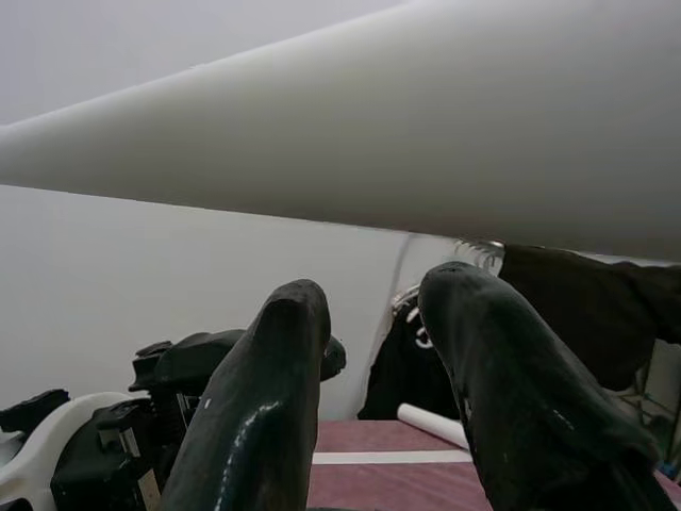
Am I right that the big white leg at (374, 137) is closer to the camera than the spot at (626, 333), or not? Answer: Yes.
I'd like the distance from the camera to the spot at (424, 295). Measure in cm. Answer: 9.9 cm.
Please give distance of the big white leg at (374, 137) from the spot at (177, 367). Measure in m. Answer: 0.126 m.
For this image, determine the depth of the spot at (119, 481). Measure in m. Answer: 0.145 m.
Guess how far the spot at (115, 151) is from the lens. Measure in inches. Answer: 3.4 in.
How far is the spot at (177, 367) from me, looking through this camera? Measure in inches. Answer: 6.3 in.
